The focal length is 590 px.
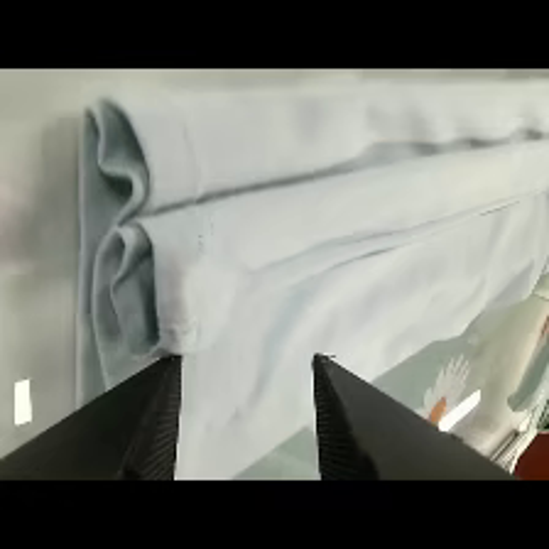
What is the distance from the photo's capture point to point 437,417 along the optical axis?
52.3 cm

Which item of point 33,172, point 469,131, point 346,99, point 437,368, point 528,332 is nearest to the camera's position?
point 33,172

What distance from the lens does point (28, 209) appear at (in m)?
0.152

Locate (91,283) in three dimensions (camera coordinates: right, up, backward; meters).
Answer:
(-0.050, 0.000, -0.179)

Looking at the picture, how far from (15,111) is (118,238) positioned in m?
0.045

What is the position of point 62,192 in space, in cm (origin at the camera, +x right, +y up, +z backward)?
(-5.3, 2.5, -16.2)

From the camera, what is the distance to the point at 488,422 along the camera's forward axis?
26.88 inches

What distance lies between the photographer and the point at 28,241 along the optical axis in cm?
15.6

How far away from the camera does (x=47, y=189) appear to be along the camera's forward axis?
15.5cm

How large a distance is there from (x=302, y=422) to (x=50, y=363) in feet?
0.551

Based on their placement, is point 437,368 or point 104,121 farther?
point 437,368

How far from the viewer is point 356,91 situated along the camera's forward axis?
9.55 inches

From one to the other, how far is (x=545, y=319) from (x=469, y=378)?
0.695ft

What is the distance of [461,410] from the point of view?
57.5cm

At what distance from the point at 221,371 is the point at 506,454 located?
69.6 centimetres

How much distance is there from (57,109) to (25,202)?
0.082 feet

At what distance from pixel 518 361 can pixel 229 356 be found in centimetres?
54.1

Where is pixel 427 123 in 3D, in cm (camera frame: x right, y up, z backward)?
(8.1, 7.6, -27.8)

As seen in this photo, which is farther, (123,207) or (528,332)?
(528,332)

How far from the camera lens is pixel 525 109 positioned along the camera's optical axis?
357 mm

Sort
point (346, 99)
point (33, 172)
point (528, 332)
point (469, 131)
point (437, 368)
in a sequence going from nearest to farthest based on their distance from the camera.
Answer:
point (33, 172), point (346, 99), point (469, 131), point (437, 368), point (528, 332)

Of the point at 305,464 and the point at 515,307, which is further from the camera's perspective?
the point at 515,307

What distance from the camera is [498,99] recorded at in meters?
0.331
